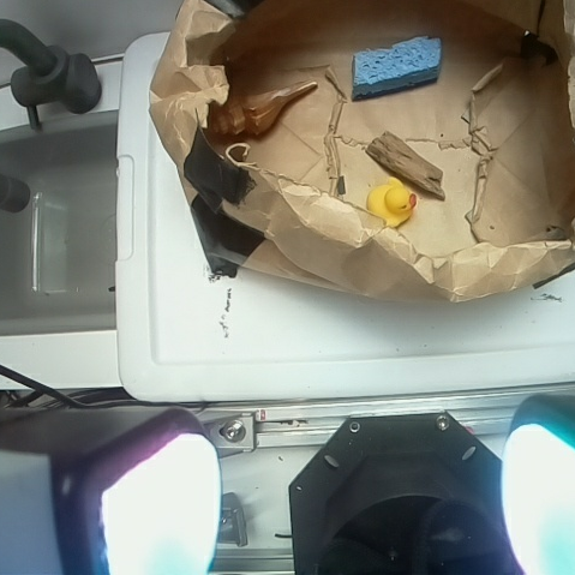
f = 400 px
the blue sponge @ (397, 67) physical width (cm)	3
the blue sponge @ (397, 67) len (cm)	7
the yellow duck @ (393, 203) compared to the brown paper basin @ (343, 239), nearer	brown paper basin
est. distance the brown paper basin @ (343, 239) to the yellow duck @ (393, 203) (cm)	10
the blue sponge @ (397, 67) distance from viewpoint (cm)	28
